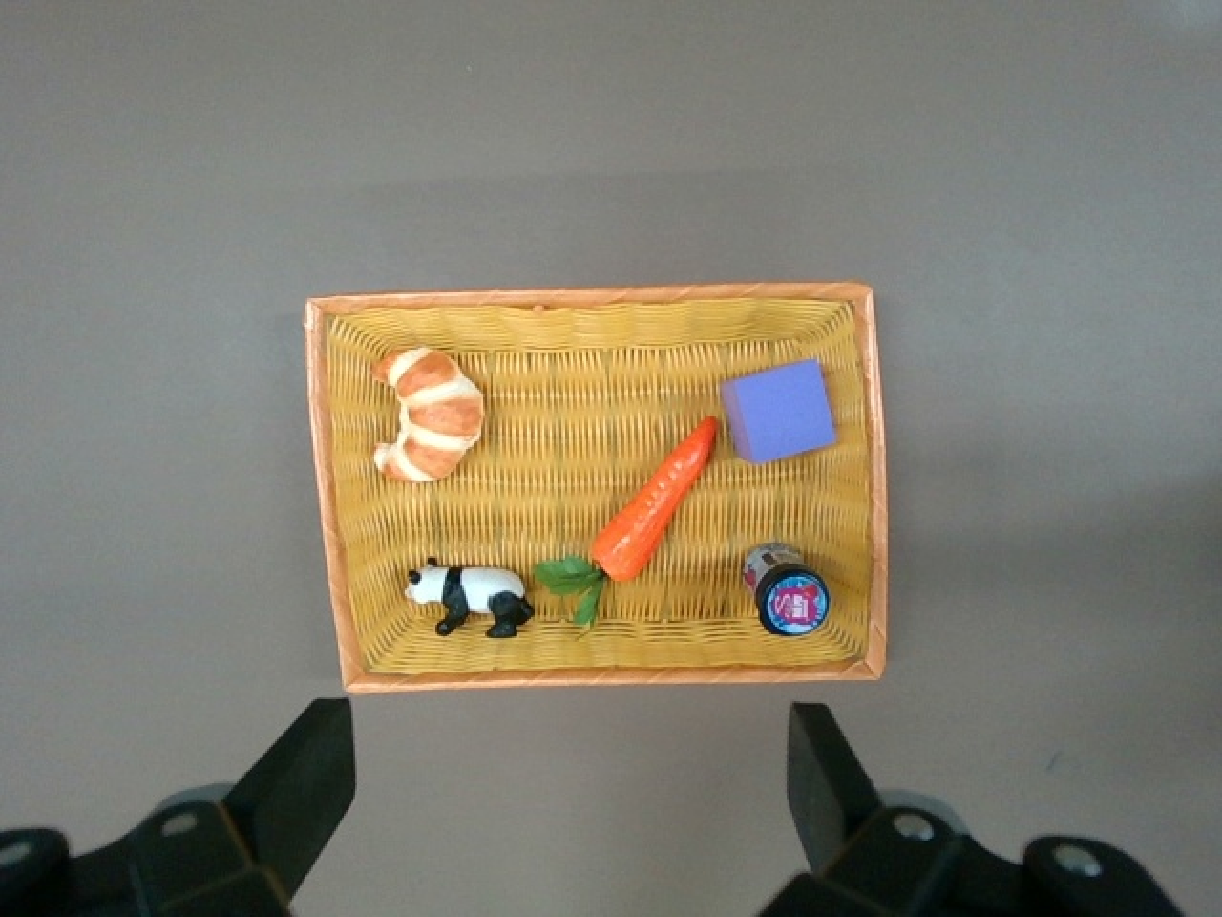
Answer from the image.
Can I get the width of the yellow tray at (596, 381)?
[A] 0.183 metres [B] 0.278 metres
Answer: [B] 0.278 metres
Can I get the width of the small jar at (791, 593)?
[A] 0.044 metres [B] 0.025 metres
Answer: [A] 0.044 metres
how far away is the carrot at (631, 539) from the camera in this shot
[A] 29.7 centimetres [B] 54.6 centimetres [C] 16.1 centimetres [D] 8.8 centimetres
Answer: [B] 54.6 centimetres
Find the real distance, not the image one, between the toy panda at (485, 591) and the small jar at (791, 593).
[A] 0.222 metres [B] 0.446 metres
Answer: [A] 0.222 metres
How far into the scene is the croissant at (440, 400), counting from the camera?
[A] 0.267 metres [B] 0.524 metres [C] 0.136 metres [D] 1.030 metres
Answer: [B] 0.524 metres
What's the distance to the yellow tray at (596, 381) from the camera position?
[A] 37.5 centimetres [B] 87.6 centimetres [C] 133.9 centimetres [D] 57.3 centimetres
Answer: [D] 57.3 centimetres
